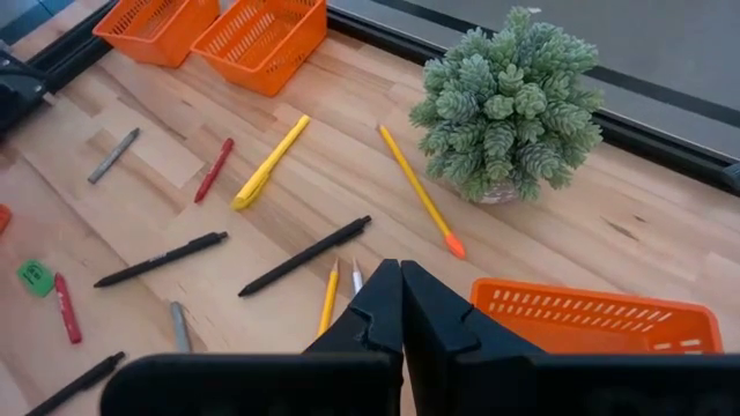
How do I reposition the tool tip sideways and up or down so it's aimed at the small potted plant @ (508, 98)? Answer in cm. Tell me briefly. It needs 8.4 centimeters to the right and 3.8 centimeters up.
how much further does the gripper need to advance to be level with the small potted plant @ (508, 98)
Answer in cm. Tell me briefly. Roughly 16.5 centimeters ahead of the tips.
